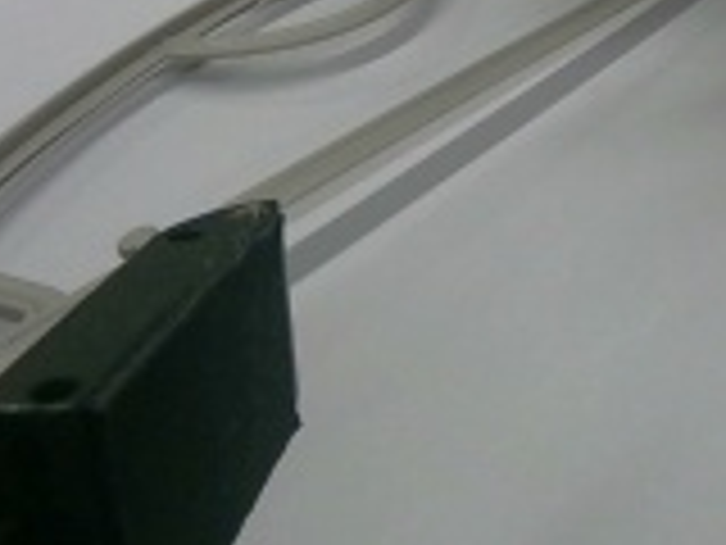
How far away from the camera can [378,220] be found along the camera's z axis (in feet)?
0.919

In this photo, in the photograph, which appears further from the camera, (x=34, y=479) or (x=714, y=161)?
(x=714, y=161)

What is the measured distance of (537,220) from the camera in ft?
0.908

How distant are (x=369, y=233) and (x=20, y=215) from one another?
9.3cm

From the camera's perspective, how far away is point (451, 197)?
285 mm

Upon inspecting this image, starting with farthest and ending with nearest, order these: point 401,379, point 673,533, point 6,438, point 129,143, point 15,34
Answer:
point 15,34 > point 129,143 > point 401,379 > point 673,533 > point 6,438

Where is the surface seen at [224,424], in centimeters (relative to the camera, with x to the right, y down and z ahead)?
(-1.1, 1.2, 8.8)

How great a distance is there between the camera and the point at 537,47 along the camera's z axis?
1.019 ft

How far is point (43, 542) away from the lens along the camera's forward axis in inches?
2.91

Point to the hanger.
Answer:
[301, 70]

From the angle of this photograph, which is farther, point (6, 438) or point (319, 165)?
point (319, 165)

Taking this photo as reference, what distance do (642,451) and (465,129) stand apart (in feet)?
0.401

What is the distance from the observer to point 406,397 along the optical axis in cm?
24.0

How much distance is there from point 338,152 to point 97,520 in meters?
0.214

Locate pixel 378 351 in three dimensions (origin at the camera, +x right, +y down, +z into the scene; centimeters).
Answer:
(0.5, 1.9, 25.0)

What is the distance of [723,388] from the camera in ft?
0.768

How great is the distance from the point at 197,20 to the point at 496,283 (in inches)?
5.51

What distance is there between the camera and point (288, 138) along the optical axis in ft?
1.007
